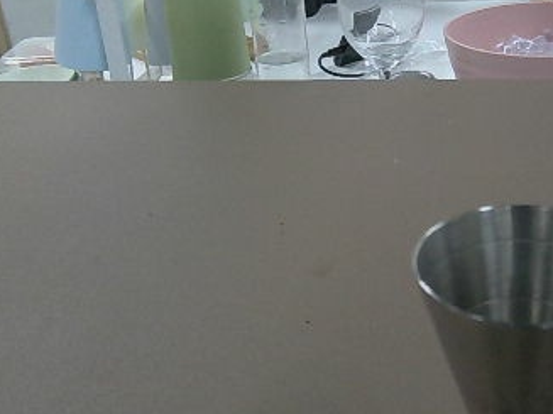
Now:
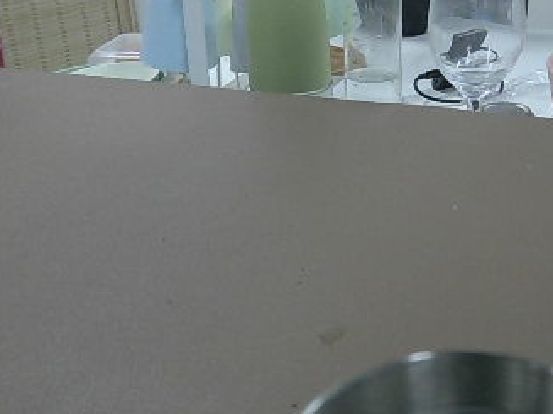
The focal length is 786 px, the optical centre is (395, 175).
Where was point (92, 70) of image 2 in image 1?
[4, 76]
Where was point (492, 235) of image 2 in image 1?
[433, 179]
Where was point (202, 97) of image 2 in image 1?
[136, 90]
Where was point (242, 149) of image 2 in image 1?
[192, 133]
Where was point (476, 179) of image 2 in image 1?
[408, 137]
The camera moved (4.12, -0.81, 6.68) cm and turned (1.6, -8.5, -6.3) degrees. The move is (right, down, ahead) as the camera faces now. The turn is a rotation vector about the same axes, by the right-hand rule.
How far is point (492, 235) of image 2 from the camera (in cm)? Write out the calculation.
Same point in image 1: (433, 179)
Lens distortion: small
Corrected for the turn = (433, 179) rotated by (-1.6, 8.5, 6.3) degrees = (550, 212)
Disparity in x = 550 - 492 = 58 px
Pixels from centre = 550 - 395 = 155 px
Depth = (focal length · move right - pixels from centre · move ahead) / disparity = (786 · 4.12 - 155 · 6.68) / 58 = (3238.32 - 1035.4) / 58 = 2202.92 / 58 = 38.0 cm
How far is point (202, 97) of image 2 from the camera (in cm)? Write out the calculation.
Same point in image 1: (136, 90)
Lens distortion: small
Corrected for the turn = (136, 90) rotated by (-1.6, 8.5, 6.3) degrees = (270, 94)
Disparity in x = 270 - 202 = 68 px
Pixels from centre = 270 - 395 = -125 px
Depth = (focal length · move right - pixels from centre · move ahead) / disparity = (786 · 4.12 - (-125) · 6.68) / 68 = (3238.32 - (-835)) / 68 = 4073.32 / 68 = 59.9 cm
